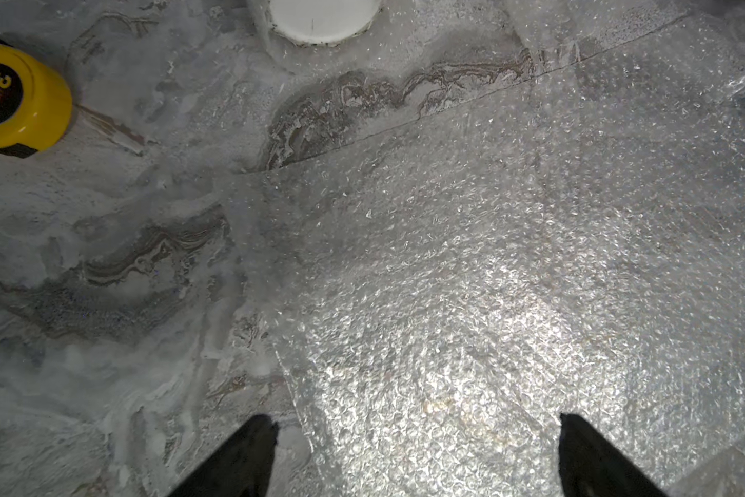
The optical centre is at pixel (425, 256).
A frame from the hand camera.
> Using camera axes x right, y down, z forward, what displacement in mm would take the gripper's fingertips to the tape measure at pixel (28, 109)?
(-226, -125, 102)
